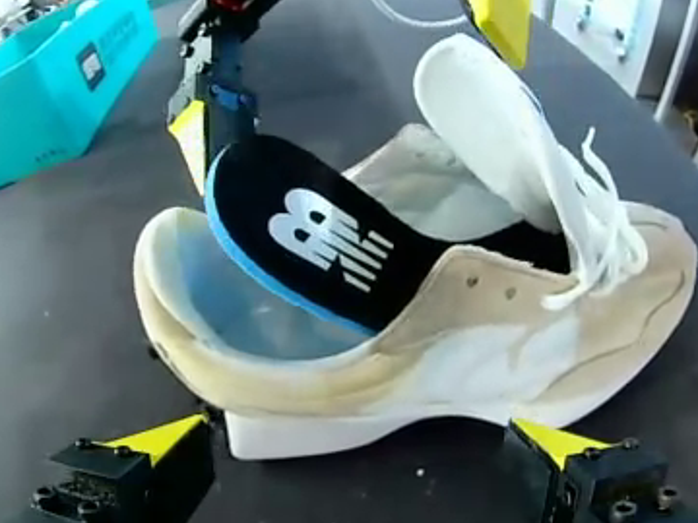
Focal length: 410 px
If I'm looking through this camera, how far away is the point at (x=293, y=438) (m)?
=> I'd estimate 0.178 m.
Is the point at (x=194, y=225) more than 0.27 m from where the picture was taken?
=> No.
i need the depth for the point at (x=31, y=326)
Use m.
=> 0.252 m from the camera.
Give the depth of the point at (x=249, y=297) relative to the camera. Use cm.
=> It's about 14.3 cm away.
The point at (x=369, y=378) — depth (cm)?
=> Its depth is about 13.2 cm.
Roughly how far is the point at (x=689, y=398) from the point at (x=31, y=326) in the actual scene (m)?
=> That's roughly 0.466 m.
